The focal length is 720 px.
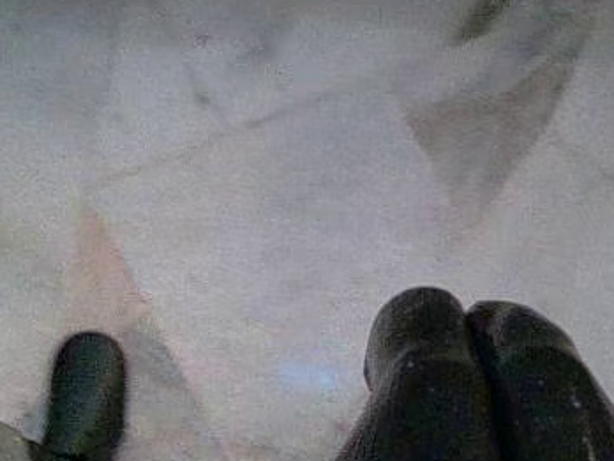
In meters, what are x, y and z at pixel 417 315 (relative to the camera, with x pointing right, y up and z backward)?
(0.013, -0.010, -0.084)

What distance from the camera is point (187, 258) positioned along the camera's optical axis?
0.645 meters

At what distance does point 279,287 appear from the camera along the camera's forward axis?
0.633 meters

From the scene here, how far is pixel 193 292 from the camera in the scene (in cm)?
64.0

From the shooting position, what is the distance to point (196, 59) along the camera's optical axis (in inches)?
26.32

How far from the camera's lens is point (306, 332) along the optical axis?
0.625 meters

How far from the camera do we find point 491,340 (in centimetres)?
7.8

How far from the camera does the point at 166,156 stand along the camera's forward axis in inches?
25.98

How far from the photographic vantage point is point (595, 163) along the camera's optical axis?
0.604 metres

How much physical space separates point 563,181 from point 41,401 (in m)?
0.498

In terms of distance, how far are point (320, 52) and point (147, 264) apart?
0.245 metres

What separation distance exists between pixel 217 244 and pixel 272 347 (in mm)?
103

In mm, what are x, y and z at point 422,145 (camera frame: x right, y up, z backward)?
(103, 76, -635)

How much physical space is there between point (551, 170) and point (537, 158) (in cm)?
1.6

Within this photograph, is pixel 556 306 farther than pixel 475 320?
Yes

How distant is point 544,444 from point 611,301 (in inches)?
23.40

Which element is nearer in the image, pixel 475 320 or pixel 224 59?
pixel 475 320

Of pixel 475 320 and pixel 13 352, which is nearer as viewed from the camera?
pixel 475 320

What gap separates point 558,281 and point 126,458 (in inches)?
16.16

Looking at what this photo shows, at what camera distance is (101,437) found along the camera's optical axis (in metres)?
0.604

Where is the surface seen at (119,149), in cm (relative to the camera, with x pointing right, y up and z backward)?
(-16.9, 7.3, -66.6)
